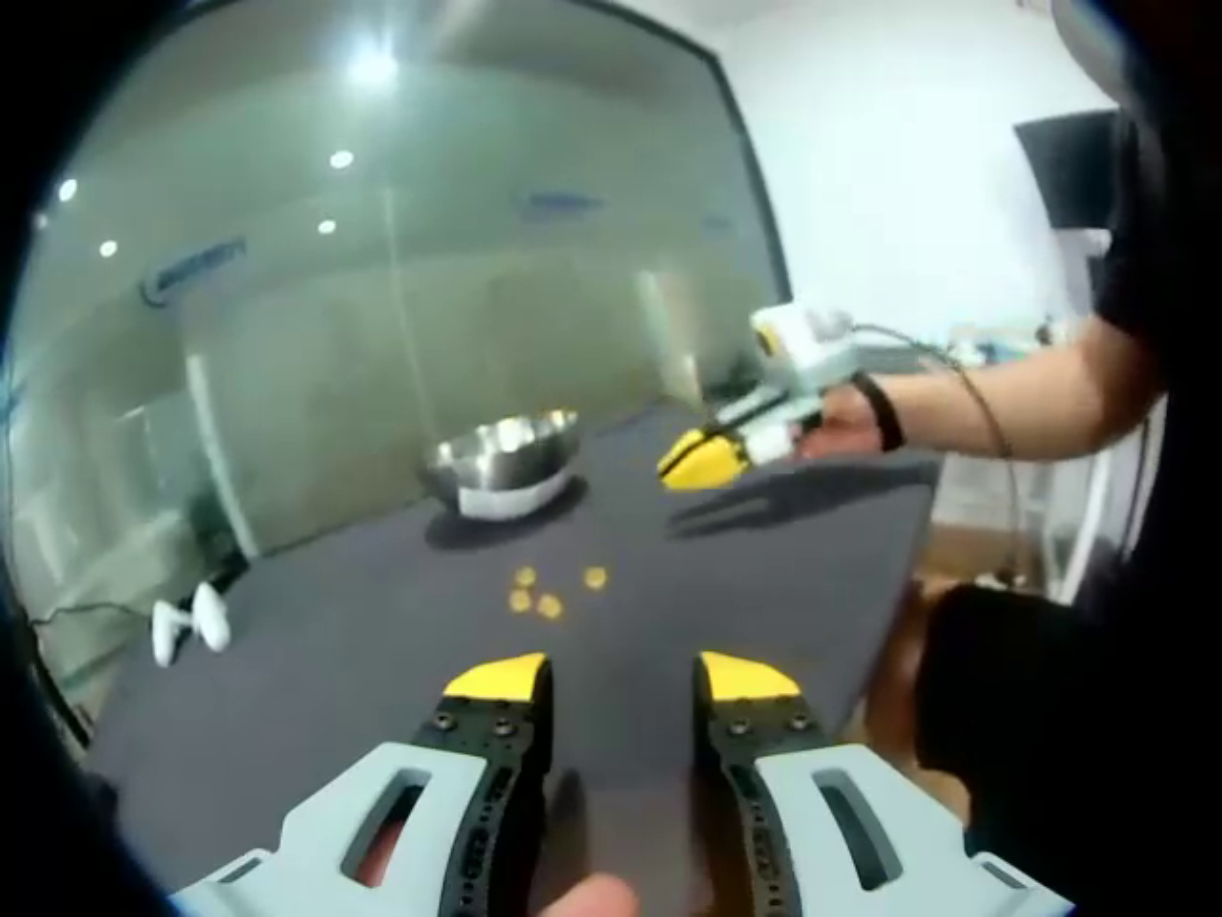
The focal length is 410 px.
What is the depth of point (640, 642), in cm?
21.6
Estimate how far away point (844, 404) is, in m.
0.288
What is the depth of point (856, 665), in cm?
15.6
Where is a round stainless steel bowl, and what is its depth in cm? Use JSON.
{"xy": [503, 469], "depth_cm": 37.1}
